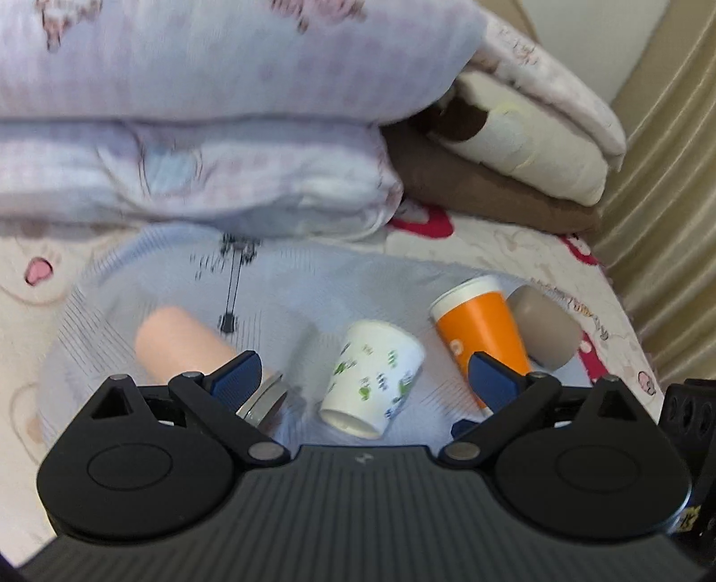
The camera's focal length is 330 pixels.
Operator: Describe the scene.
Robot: A black gripper with blue pads reaches over a bed where a white patterned cup, an orange cup and other rounded objects lie on a pale striped cloth. Folded bedding and pillows are stacked behind them, and a beige curtain hangs on the right.
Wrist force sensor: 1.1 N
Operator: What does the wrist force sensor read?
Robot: 1.1 N
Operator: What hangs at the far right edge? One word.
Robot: Curtain
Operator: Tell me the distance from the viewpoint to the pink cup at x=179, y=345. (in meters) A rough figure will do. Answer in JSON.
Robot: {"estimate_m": 0.20}
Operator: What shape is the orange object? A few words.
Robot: A tapered cylinder
